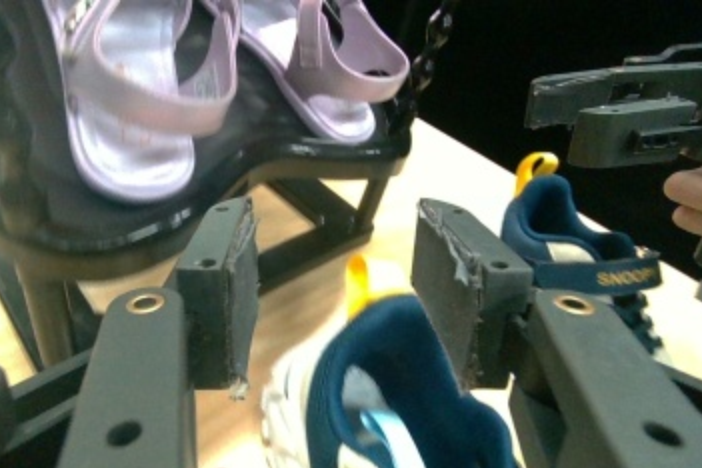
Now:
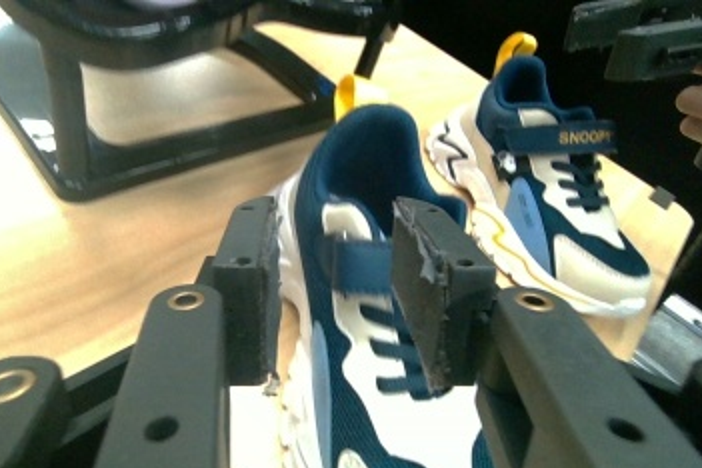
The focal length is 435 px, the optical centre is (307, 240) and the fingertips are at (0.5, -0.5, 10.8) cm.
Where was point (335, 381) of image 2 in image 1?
out of view
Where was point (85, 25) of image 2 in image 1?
[64, 244]
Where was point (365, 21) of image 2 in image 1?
[371, 161]
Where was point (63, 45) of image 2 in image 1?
[43, 273]
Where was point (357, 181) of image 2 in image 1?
[376, 364]
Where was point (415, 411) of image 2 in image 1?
out of view
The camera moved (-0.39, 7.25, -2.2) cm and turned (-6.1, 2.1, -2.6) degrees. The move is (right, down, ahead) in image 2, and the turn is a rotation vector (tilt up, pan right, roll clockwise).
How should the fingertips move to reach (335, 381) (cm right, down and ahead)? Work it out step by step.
Match in image 1: out of view, so can't triangulate
Estimated depth ≈ 16.9 cm
Right of the camera = (x - centre x) × depth / focal length = (335 - 307) × 16.9 / 435 = 1.1 cm
Down from the camera = (y - centre y) × depth / focal length = (381 - 240) × 16.9 / 435 = 5.5 cm
Offset = (right, down, depth) - fingertips = (1.1, 5.5, 16.9) - (0.5, -0.5, 10.8) = (0.6, 6.0, 6.1) cm
Between the fingers? no
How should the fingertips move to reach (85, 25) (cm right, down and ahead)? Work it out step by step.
Match in image 1: (64, 244)
Lens distortion: small
Corrected for the turn = (64, 244) rotated by (6.1, -2.1, 2.6) degrees = (42, 185)
Disparity in y = 185 - 25 = 160 px
Pixels from centre = 185 - 240 = -55 px
Depth = (focal length × move down - pixels from centre × move ahead) / disparity = (435 × 7.25 - (-55) × (-2.2)) / 160 = (3153.75 - 121) / 160 = 3032.75 / 160 = 19.0 cm
Right of the camera ≈ -9.9 cm
Down from the camera ≈ -9.6 cm
Offset = (right, down, depth) - fingertips = (-9.9, -9.6, 19.0) - (0.5, -0.5, 10.8) = (-10.4, -9.1, 8.2) cm
Between the fingers? no
